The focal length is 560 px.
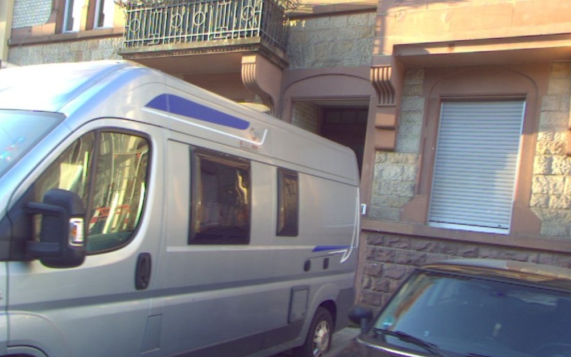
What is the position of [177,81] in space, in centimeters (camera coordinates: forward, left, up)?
(380, 73, 63)

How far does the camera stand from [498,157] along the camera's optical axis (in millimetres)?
8281

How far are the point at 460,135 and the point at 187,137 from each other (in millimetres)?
5813

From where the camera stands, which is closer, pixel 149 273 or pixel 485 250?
pixel 149 273

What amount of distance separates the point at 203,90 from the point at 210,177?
3.07 ft

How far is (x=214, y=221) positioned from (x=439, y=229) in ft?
14.5

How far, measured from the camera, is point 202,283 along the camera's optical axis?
3.86 m

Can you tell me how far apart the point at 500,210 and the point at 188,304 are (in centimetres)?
580

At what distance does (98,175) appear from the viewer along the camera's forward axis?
3.19m

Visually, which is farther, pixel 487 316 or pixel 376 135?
pixel 376 135

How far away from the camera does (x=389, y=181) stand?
28.6 feet

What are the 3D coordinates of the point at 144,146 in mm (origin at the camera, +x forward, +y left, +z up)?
(3440, 873, 189)

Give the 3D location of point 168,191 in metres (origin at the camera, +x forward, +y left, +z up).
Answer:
(3.55, 0.75, -0.07)

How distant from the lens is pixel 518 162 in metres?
8.14

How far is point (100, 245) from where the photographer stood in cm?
311

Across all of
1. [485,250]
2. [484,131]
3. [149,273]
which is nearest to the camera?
[149,273]

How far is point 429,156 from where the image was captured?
8561 mm

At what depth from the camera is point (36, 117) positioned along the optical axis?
9.76 feet

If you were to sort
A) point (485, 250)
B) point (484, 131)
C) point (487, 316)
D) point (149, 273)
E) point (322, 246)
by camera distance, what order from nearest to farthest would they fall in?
point (149, 273)
point (487, 316)
point (322, 246)
point (485, 250)
point (484, 131)

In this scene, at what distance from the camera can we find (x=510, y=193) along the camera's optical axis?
26.7 feet

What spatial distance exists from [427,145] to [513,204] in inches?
56.2

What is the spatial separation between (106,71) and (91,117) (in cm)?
47

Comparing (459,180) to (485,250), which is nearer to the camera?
(485,250)
